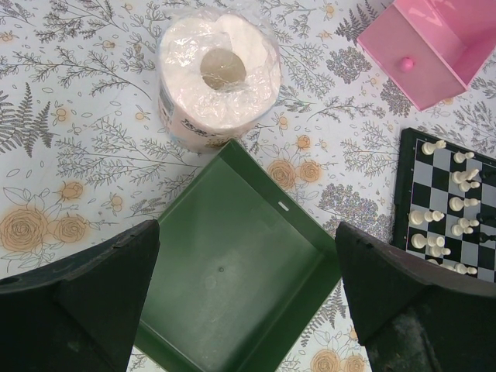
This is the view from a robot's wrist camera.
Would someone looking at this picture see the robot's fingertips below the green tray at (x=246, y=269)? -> No.
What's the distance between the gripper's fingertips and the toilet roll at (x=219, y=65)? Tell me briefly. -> 171 millimetres in a straight line.
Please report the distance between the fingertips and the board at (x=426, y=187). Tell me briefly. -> My estimate: 371 millimetres.
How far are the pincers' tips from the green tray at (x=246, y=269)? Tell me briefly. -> 211 millimetres, roughly.
